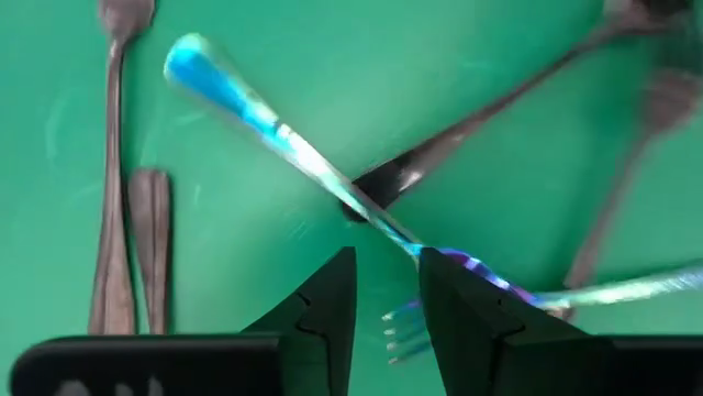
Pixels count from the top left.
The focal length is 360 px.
In this picture, how far from the camera is the point at (540, 74)? Round it.
0.16 meters
Determine whether the point at (339, 199) is positioned at a distance of less than 0.35 meters from the camera. Answer yes or no.
Yes
So how far away from us is the point at (178, 218) in this picture? Round it.
0.16 meters
How far back from the lens is the point at (623, 314)? Round it.
0.16 meters
What's the range from the camera to the point at (653, 327)? Round it.
0.16 meters
What's the distance to the point at (23, 75) from the camera position? Round it.
0.15 meters
distance from camera to the point at (110, 378)? Round it.
0.04 meters
